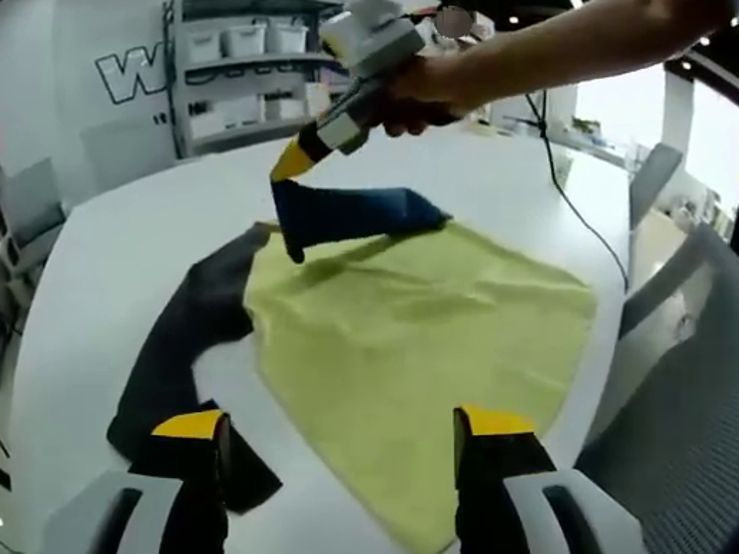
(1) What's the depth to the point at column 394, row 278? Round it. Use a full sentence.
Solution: The point at column 394, row 278 appears at a camera distance of 33 centimeters.
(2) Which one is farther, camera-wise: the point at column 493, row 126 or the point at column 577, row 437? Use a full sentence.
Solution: For the point at column 493, row 126 versus the point at column 577, row 437, the deeper object is the point at column 493, row 126.
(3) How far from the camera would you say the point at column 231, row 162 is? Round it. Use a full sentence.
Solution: In camera coordinates, the point at column 231, row 162 has a depth of 80 centimeters.
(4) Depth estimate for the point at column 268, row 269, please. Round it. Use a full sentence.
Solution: The camera sees the point at column 268, row 269 at a depth of 34 centimeters.
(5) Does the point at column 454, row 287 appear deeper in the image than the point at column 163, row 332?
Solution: Yep
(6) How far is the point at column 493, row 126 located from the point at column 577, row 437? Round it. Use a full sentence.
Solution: The segment joining the point at column 493, row 126 and the point at column 577, row 437 has a length of 204 centimeters.
